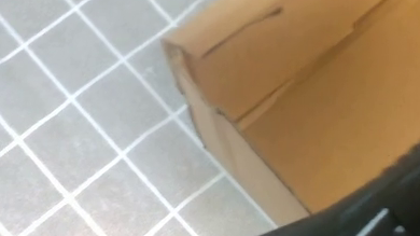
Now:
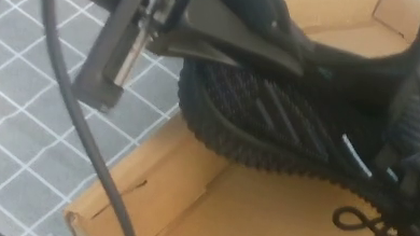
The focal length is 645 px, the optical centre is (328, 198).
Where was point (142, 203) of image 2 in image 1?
[271, 40]
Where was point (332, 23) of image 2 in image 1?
out of view
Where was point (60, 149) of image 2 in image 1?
out of view
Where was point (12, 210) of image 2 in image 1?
[104, 30]
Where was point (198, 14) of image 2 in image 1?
out of view
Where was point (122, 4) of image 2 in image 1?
out of view
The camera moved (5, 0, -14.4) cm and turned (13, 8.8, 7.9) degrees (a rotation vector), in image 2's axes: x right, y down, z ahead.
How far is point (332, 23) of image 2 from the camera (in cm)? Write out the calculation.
In image 1: out of view, so can't triangulate
Depth by eye ≈ 58.6 cm
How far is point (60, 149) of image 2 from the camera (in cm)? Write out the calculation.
In image 1: out of view, so can't triangulate
Depth by eye ≈ 57.2 cm
